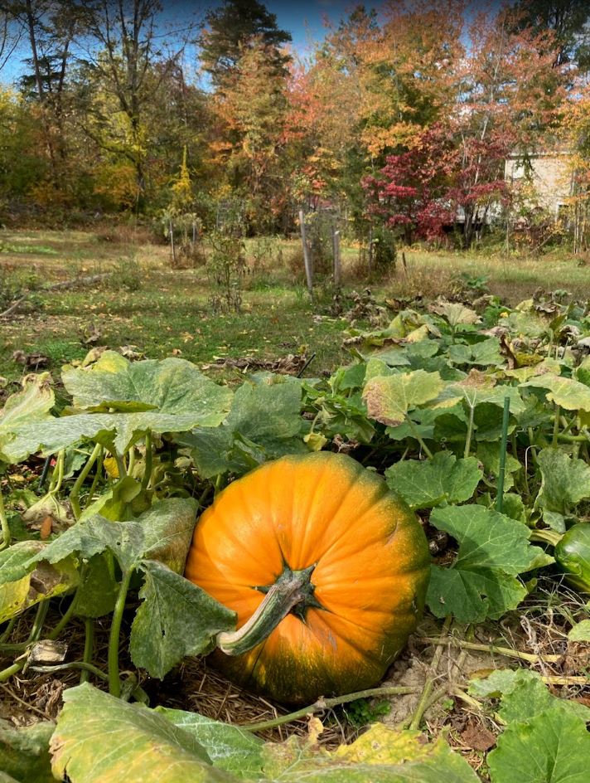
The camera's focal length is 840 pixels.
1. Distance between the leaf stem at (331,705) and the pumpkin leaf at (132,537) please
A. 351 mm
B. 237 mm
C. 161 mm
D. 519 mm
A.
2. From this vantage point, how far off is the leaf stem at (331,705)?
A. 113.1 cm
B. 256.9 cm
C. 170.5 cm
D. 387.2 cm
A.
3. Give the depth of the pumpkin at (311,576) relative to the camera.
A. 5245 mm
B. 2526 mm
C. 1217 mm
C.
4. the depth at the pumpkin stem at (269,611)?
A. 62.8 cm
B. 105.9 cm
B.
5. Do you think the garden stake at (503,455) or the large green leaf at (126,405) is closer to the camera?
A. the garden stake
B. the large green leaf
B.
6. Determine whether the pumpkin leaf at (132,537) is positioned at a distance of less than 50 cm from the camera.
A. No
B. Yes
A.
